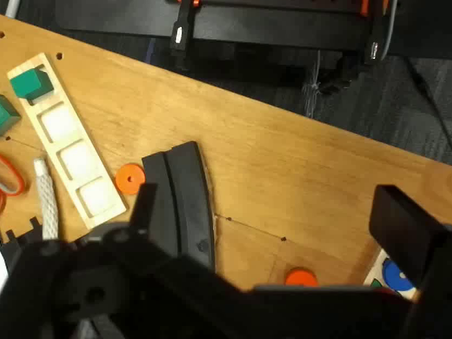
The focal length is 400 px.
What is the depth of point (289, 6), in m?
0.508
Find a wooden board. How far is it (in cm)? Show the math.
Position in the image: (51, 112)
Edges: (24, 62), (107, 220)
Size in pixels = √((107 - 24)² + (220 - 62)²) = 178 px
Physical size ≈ 21.7 cm
Distance from the camera = focal length · physical size / size in pixels = 400 · 21.7 / 178 = 48.8 cm
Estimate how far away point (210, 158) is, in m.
0.479
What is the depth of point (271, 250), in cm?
47.5
